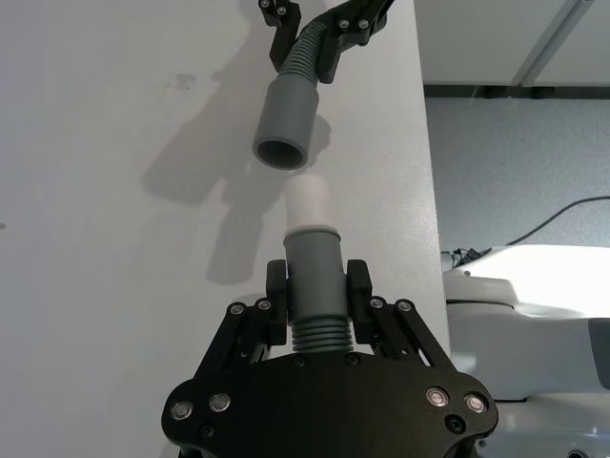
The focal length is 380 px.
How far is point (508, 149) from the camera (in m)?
1.06
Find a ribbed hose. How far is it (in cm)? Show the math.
Position in the image: (325, 334)
Edge pixels: (293, 336), (350, 334)
Size in pixels = √((350 - 293)² + (336 - 334)²) = 57 px
Real size ≈ 2.3 cm
Depth = focal length × real size / size in pixels = 380 × 2.3 / 57 = 15.3 cm
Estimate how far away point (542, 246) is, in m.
0.72
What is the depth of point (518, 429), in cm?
57.1
